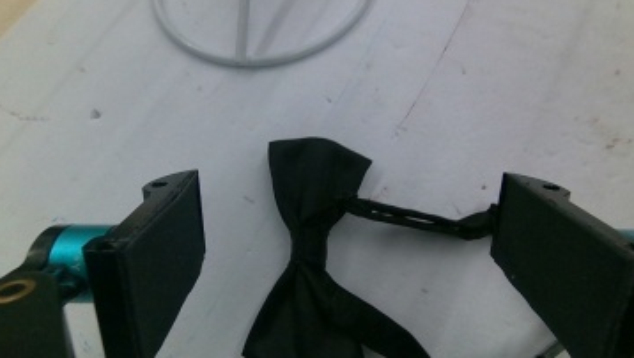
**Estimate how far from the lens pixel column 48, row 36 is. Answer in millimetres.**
Around 225 millimetres.

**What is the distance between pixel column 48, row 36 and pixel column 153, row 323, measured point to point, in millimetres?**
About 231 millimetres.

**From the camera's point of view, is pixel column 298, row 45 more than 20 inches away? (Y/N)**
N

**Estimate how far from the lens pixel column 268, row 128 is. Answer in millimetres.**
195 millimetres, roughly.

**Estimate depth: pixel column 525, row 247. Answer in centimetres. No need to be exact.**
I'd say 9 centimetres.

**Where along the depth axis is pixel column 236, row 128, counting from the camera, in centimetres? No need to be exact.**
Depth: 20 centimetres.

